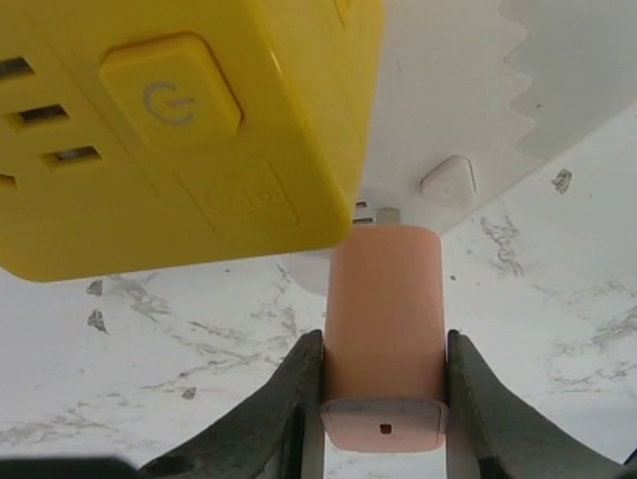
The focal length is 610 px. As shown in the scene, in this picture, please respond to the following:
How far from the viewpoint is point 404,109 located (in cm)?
13.7

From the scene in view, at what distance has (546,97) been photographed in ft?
0.430

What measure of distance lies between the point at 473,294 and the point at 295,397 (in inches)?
6.63

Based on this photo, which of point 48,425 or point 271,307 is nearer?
point 271,307

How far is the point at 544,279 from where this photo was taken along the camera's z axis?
9.74 inches

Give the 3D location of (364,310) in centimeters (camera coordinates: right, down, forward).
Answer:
(1.0, 1.5, 13.2)

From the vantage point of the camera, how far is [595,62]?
0.124 metres

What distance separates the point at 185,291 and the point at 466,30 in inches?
6.05

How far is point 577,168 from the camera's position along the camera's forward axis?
0.675 ft

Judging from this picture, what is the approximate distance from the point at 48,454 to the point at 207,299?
14.6 centimetres

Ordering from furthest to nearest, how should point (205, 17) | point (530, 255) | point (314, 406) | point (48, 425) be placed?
point (48, 425), point (530, 255), point (314, 406), point (205, 17)

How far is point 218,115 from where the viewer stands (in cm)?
7.2

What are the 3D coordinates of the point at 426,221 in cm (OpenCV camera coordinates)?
(2.9, -0.5, 16.3)

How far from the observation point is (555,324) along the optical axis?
27.2 centimetres

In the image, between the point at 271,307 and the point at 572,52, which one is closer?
the point at 572,52

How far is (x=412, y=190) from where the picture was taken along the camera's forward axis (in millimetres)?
155

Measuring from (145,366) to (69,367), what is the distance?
0.099 ft

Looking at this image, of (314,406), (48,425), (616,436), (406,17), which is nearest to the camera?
(314,406)

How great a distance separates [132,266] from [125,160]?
20 millimetres

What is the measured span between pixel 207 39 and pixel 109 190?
0.028m

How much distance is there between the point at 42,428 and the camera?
300 millimetres

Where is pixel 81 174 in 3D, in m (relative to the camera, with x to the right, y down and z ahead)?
(-0.030, -0.008, 0.083)
